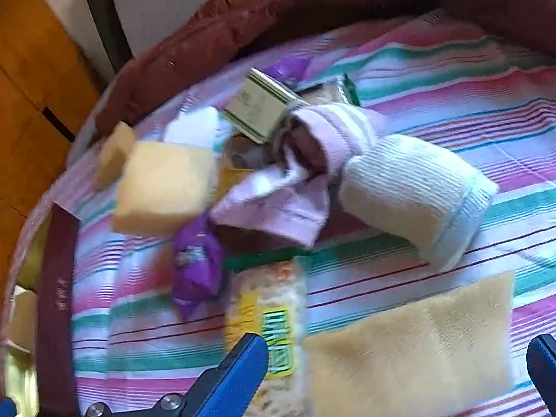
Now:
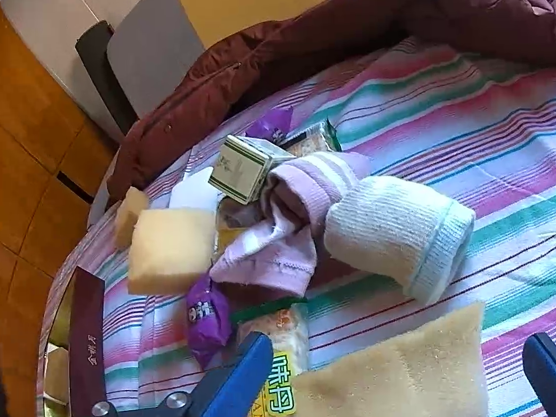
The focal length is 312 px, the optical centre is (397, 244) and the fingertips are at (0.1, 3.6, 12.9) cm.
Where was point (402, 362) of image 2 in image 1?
[433, 325]
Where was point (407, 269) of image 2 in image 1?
[429, 232]
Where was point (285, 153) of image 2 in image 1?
[302, 100]
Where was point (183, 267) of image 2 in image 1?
[177, 206]
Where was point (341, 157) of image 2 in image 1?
[362, 112]
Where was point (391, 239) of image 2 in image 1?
[416, 199]
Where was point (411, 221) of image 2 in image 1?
[440, 184]
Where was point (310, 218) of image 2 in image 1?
[328, 167]
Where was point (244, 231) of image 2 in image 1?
[252, 172]
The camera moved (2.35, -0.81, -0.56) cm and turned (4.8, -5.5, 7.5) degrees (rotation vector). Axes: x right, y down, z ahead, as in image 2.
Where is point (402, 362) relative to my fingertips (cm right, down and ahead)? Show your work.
In image 1: (433, 325)
Lens distortion: small
Corrected for the turn = (433, 325) rotated by (-4.8, 5.5, -7.5) degrees = (478, 348)
Disparity in x = 478 - 402 = 76 px
Pixels from centre = 478 - 397 = 81 px
Depth = (focal length · move right - pixels from centre · move ahead) / disparity = (312 · 2.35 - 81 · (-0.56)) / 76 = (733.2 - (-45.36)) / 76 = 778.56 / 76 = 10.2 cm
Right of the camera ≈ 0.2 cm
Down from the camera ≈ 4.1 cm
Offset = (right, down, depth) - fingertips = (0.2, 4.1, 10.2) - (0.1, 3.6, 12.9) = (0.1, 0.5, -2.7) cm
Between the fingers? maybe
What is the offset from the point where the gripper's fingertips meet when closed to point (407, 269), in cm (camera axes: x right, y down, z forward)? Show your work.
In image 1: (429, 232)
Lens distortion: small
Corrected for the turn = (429, 232) rotated by (-4.8, 5.5, -7.5) degrees = (459, 252)
Disparity in x = 459 - 407 = 52 px
Pixels from centre = 459 - 397 = 62 px
Depth = (focal length · move right - pixels from centre · move ahead) / disparity = (312 · 2.35 - 62 · (-0.56)) / 52 = (733.2 - (-34.72)) / 52 = 767.92 / 52 = 14.8 cm
Right of the camera = (x - centre x) · depth / focal length = (407 - 397) · 14.8 / 312 = 0.5 cm
Down from the camera = (y - centre y) · depth / focal length = (269 - 244) · 14.8 / 312 = 1.2 cm
Offset = (right, down, depth) - fingertips = (0.5, 1.2, 14.8) - (0.1, 3.6, 12.9) = (0.4, -2.4, 1.9) cm
Between the fingers? no
